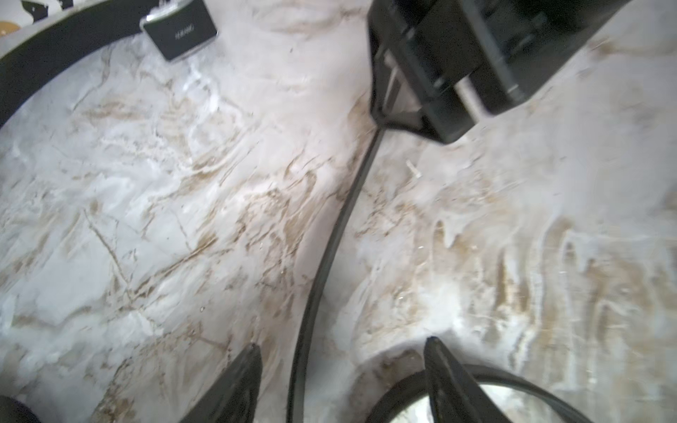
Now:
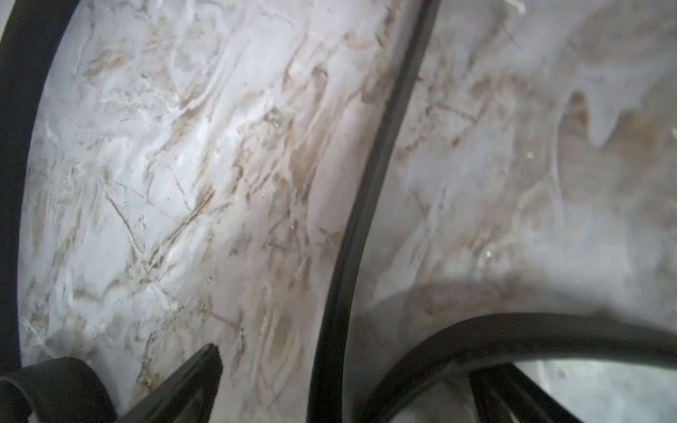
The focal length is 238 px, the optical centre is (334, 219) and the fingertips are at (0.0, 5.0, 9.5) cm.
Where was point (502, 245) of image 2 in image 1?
[407, 293]
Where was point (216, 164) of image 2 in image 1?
[222, 218]
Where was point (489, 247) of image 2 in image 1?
[401, 294]
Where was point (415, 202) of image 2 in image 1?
[364, 264]
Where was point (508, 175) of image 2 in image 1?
[411, 256]
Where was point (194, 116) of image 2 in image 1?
[206, 178]
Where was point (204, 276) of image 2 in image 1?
[197, 305]
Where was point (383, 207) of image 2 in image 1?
[346, 265]
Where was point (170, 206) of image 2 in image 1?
[169, 244]
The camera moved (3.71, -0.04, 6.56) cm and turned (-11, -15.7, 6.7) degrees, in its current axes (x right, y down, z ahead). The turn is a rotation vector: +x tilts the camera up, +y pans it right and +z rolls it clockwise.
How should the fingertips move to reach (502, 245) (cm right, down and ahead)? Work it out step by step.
Match in image 1: (407, 293)
Lens distortion: small, but non-square pixels can throw off triangulation
Estimated depth ~ 9.4 cm
Right of the camera = (x - centre x) * depth / focal length = (502 - 334) * 9.4 / 238 = 6.6 cm
Down from the camera = (y - centre y) * depth / focal length = (245 - 219) * 9.4 / 238 = 1.0 cm
Offset = (right, down, depth) - fingertips = (6.6, 1.0, 9.4) - (0.0, 5.0, 9.5) = (6.6, -4.0, -0.1) cm
Would the fingertips close on that exact spot? no
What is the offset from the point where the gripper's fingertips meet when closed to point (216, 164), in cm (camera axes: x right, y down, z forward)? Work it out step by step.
Match in image 1: (222, 218)
Lens distortion: small
Corrected for the turn = (222, 218) rotated by (11, 15.7, -6.7) degrees = (291, 182)
Shift in x = 291 - 216 = 75 px
Pixels from centre = 291 - 334 = -43 px
Depth = (focal length * move right - pixels from centre * move ahead) / shift = (238 * 3.71 - (-43) * 6.56) / 75 = (882.98 - (-282.08)) / 75 = 1165.06 / 75 = 15.5 cm
Right of the camera ~ -7.7 cm
Down from the camera ~ -3.4 cm
Offset = (right, down, depth) - fingertips = (-7.7, -3.4, 15.5) - (0.0, 5.0, 9.5) = (-7.7, -8.4, 6.0) cm
Would the fingertips close on that exact spot? no
